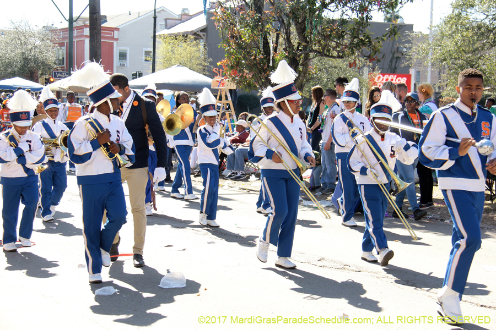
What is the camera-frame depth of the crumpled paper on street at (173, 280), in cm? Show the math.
Edge pixels: (158, 285), (185, 283)
True size across the line of sight ≈ 27.2 cm
Apparent size = √((185 − 158)² + (285 − 283)²) = 27 px
Focal length ≈ 490 px
Distance from the camera = focal length × true size / apparent size = 490 × 27.2 / 27 = 493.6 cm
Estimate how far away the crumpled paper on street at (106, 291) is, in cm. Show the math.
Edge pixels: (95, 294), (117, 289)
True size across the line of sight ≈ 21.8 cm
Apparent size = √((117 − 95)² + (294 − 289)²) = 23 px
Distance from the camera = focal length × true size / apparent size = 490 × 21.8 / 23 = 464.4 cm
